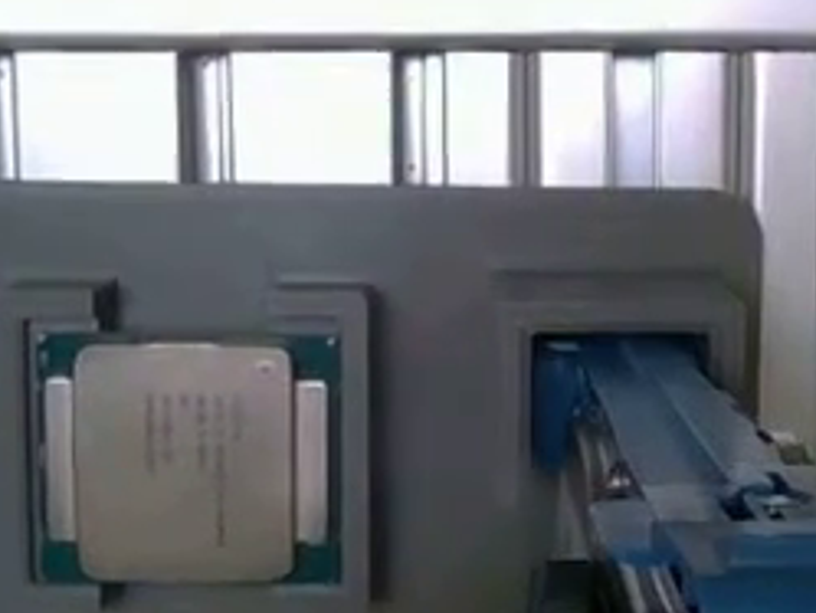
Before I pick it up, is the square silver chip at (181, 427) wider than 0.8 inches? Yep.
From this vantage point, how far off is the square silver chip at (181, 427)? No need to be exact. 0.22 meters.
